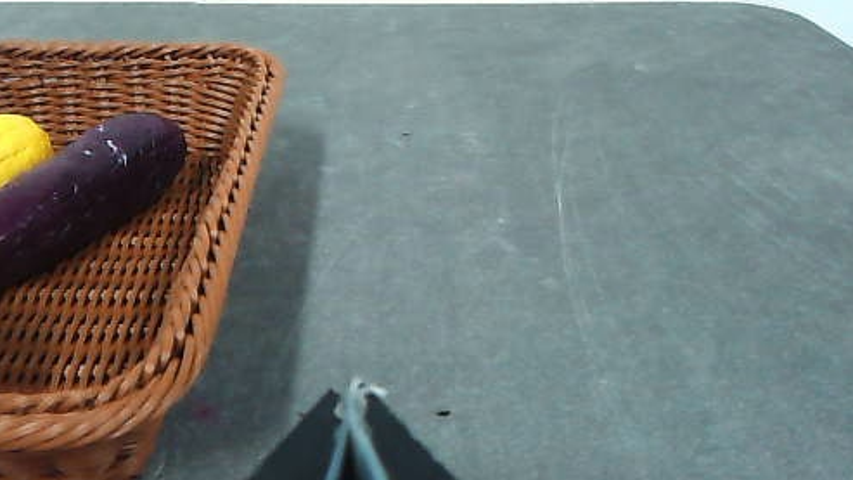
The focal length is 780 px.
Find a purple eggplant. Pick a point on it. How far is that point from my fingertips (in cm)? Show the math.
Where the fingertips would meet: pixel (364, 443), depth ≈ 12.3 cm
Purple eggplant: pixel (120, 167), depth ≈ 34.8 cm
Forward = object depth - fingertip depth = 34.8 - 12.3 = 22.5 cm
Right of the fingertips ≈ -10.7 cm
Down from the fingertips ≈ -6.9 cm
Total distance = sqrt(forward^2 + right^2 + down^2) = sqrt(22.5^2 + (-10.7)^2 + (-6.9)^2) = 25.9 cm
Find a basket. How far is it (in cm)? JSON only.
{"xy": [104, 340], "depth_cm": 31.0}
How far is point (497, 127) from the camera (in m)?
0.497
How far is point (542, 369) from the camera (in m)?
0.311
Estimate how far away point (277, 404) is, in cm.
29.4
